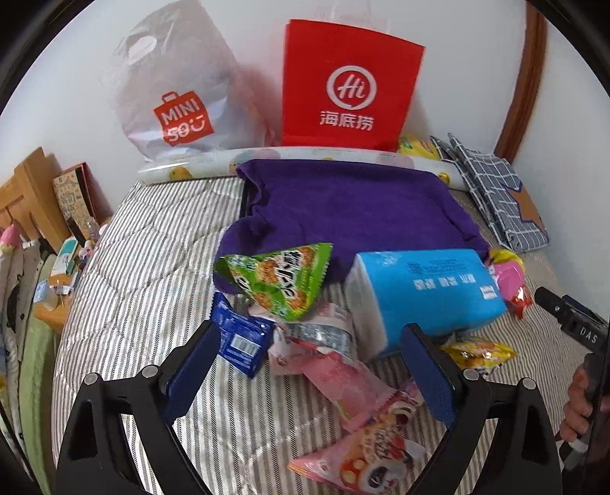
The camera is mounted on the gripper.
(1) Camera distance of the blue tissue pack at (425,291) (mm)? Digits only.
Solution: 176
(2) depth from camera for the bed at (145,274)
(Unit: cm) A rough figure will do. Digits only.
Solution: 23
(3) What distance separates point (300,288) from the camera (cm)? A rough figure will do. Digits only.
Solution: 17
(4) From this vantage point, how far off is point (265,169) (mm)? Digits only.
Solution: 337
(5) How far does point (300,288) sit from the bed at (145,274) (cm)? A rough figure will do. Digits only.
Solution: 19
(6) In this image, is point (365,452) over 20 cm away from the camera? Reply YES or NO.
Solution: NO
